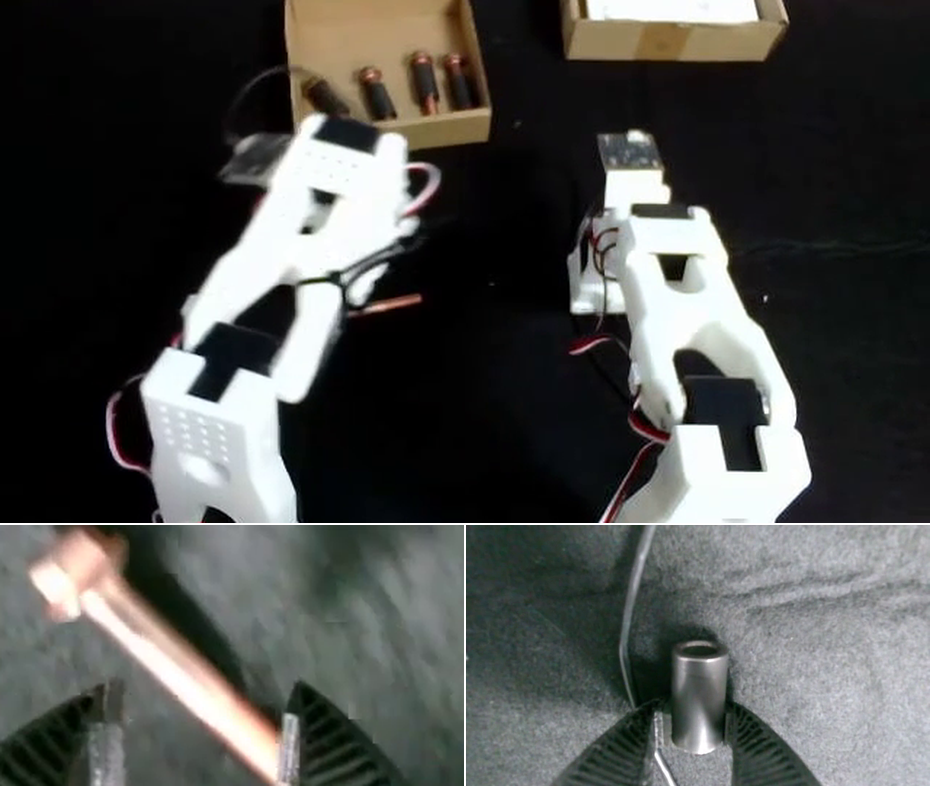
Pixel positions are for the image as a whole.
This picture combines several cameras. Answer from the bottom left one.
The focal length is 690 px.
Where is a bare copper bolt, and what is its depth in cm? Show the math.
Pixel: (148, 659)
Edges: (49, 548), (269, 719)
Size in the image = √((269 − 49)² + (719 − 548)²) = 279 px
Actual size ≈ 5.8 cm
Distance from the camera = focal length × actual size ÷ size in the image = 690 × 5.8 ÷ 279 = 14.3 cm
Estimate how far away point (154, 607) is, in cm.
13.7
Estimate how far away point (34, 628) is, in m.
0.144
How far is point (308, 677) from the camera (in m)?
0.139
